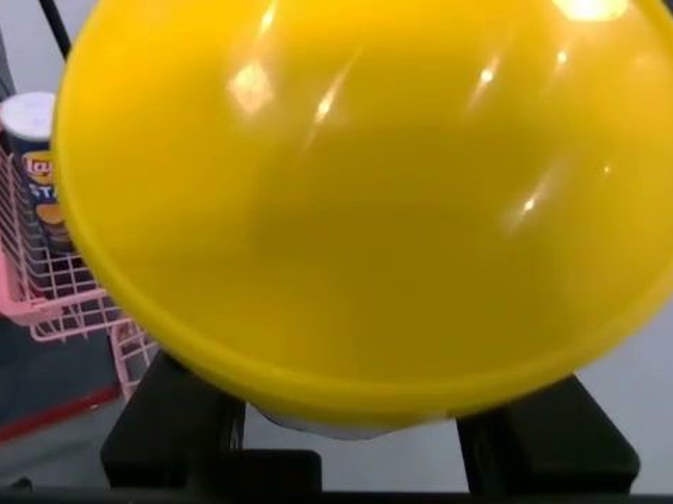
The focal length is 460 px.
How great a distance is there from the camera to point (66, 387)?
96.9cm

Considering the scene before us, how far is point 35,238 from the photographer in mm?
570

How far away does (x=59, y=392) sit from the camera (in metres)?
0.96

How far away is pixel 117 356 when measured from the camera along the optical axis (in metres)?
1.00

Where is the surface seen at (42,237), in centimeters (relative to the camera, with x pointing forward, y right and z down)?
(55.3, -36.7, -1.8)

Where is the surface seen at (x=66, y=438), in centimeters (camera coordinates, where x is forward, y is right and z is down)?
(100.8, -61.3, 42.6)

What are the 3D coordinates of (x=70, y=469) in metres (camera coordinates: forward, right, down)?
(0.988, -0.591, 0.486)

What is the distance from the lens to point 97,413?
1041 millimetres

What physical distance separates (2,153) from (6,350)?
2.078 feet

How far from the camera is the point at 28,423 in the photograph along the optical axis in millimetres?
940

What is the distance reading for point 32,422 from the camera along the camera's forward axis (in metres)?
0.94

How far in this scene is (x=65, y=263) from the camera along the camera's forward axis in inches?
23.02

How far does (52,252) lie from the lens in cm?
57.1
